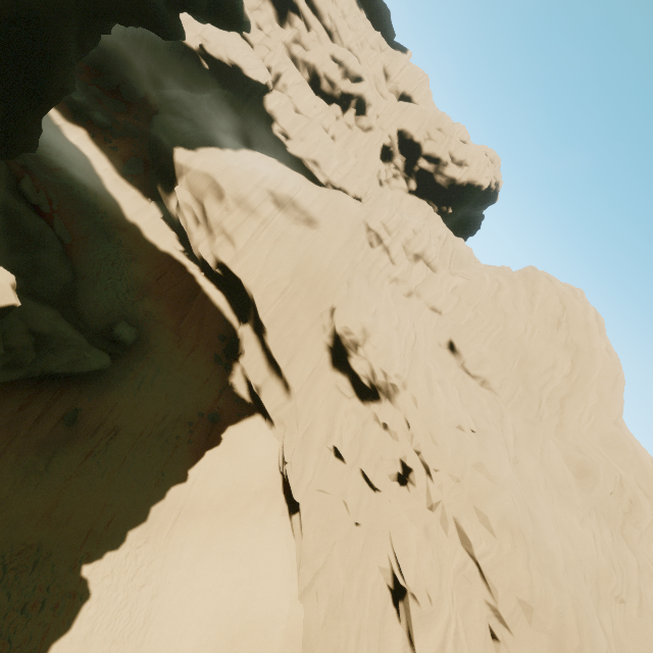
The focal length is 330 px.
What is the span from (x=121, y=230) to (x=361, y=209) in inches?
713

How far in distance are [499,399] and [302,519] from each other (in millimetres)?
15495

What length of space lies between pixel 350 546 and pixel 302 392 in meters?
8.86

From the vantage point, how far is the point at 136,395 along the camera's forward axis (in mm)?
17891

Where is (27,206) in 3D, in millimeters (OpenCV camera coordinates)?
(-14453, -5786, 15758)

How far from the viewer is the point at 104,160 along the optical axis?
987 inches

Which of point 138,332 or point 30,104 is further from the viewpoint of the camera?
point 138,332

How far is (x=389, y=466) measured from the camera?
1925 centimetres

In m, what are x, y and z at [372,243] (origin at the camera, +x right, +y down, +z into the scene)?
(3.85, -6.89, 27.06)

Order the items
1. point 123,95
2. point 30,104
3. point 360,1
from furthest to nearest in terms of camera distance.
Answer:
point 360,1 > point 123,95 > point 30,104

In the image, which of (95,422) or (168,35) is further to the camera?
(95,422)

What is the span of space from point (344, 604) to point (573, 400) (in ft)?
66.5

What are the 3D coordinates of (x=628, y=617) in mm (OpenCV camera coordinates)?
(15367, 14847, 16641)

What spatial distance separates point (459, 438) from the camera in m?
19.0

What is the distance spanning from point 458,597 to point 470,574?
1125mm

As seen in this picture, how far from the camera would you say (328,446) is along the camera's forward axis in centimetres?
1997

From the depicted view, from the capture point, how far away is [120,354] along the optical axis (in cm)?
1823

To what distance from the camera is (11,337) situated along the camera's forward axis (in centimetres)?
1219

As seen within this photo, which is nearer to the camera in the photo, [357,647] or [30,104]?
[30,104]

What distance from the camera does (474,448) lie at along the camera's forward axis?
1861 centimetres

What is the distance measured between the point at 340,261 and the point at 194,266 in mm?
11277

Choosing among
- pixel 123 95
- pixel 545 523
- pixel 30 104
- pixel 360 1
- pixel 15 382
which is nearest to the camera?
pixel 30 104

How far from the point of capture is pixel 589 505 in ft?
63.3
